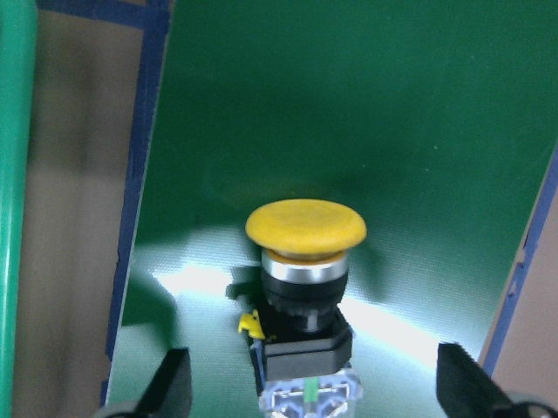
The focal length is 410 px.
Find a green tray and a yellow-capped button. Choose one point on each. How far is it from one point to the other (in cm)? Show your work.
Green tray: pixel (410, 113), depth ≈ 14.7 cm
Yellow-capped button: pixel (299, 228), depth ≈ 13.2 cm
Difference across the image ≈ 5.8 cm
Depth difference = 14.7 − 13.2 = 1.5 cm
Distance = √(difference across the image² + depth difference²) = √(5.8² + 1.5²) = 6.0 cm
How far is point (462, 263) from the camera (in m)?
0.164
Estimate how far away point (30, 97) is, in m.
0.165
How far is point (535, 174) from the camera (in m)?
0.159
